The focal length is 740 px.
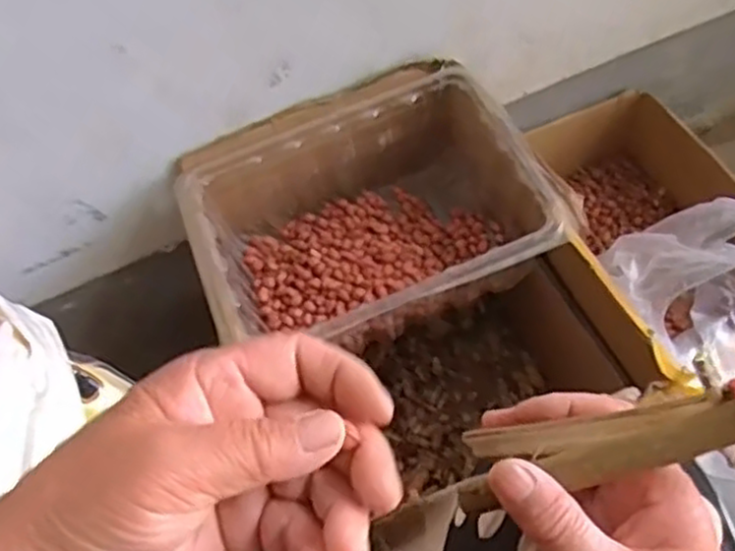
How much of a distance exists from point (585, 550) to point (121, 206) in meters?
0.603

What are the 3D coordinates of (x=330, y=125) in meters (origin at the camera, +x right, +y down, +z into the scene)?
(-0.037, -0.149, 0.738)

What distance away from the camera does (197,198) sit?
71.8 cm

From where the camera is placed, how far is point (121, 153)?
27.58 inches

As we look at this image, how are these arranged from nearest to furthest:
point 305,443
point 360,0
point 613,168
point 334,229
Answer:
1. point 305,443
2. point 360,0
3. point 334,229
4. point 613,168

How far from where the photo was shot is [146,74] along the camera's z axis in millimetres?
661

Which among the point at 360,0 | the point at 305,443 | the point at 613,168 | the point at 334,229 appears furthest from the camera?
the point at 613,168

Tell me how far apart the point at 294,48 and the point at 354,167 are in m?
0.144

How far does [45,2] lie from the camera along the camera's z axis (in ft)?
1.920

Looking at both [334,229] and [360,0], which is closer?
[360,0]

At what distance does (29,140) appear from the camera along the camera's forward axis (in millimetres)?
674

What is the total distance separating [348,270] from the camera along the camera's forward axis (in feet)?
2.461

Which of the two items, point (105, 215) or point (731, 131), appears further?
point (731, 131)

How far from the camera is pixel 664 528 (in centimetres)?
27.8

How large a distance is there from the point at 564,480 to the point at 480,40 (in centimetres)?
62.1

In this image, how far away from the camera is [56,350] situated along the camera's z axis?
0.475 m

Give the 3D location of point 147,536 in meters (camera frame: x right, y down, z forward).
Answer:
(-0.067, 0.079, 0.225)

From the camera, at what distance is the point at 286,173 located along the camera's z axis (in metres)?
0.761

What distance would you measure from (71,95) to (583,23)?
556 millimetres

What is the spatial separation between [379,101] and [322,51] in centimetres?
7.5

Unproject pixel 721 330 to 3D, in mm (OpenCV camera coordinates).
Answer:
(353, 54, 740)

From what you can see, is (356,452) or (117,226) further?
(117,226)

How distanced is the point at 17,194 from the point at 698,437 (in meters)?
0.649
